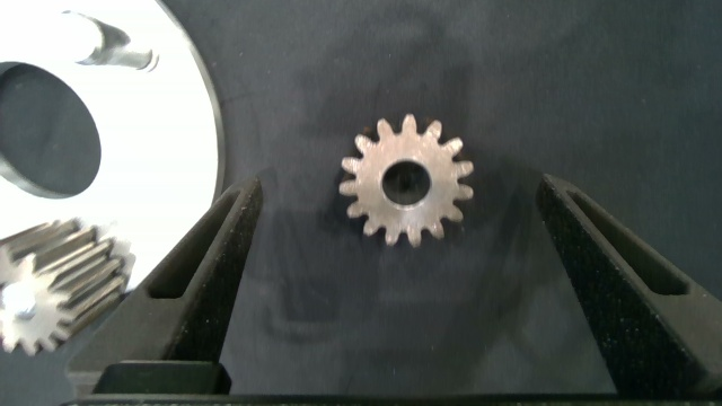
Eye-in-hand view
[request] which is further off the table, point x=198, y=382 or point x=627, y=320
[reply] point x=198, y=382
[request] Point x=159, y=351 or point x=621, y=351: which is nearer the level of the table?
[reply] point x=621, y=351
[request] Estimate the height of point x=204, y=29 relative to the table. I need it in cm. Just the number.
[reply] 0.0
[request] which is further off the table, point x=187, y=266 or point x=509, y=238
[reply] point x=187, y=266
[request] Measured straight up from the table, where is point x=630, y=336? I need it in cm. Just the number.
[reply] 6.5
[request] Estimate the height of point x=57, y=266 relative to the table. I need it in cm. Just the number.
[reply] 2.9
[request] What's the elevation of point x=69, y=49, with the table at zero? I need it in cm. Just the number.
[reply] 3.3
